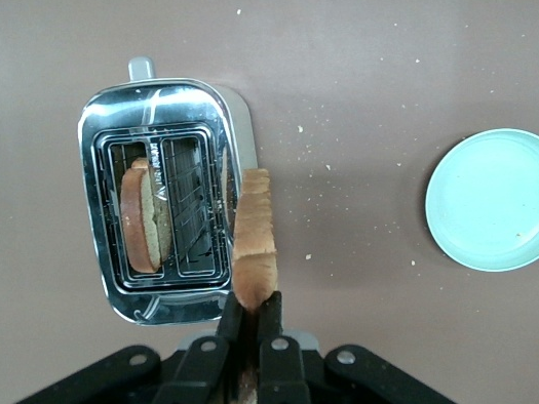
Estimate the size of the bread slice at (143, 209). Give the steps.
Real size ≈ 10.7 cm
Opposite edges: (138, 158), (151, 272)
Size in the image = sqrt((151 - 138)^2 + (272 - 158)^2) = 115 px
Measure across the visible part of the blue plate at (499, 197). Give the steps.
Real size ≈ 19.6 cm
Opposite edges: (500, 129), (500, 270)
Size in the image = 270 - 129 = 141 px
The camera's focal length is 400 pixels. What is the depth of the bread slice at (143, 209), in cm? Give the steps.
Distance from the camera = focal length * real size / size in the image = 400 * 10.7 / 115 = 37.2 cm
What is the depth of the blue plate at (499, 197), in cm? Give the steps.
Distance from the camera = focal length * real size / size in the image = 400 * 19.6 / 141 = 55.6 cm
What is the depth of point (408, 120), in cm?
54.1
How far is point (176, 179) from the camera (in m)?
0.40
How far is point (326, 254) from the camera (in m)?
0.57
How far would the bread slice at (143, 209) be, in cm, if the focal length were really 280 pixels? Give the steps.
Distance from the camera = focal length * real size / size in the image = 280 * 10.7 / 115 = 26.1 cm
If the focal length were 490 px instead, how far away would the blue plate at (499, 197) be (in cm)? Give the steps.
Distance from the camera = focal length * real size / size in the image = 490 * 19.6 / 141 = 68.1 cm
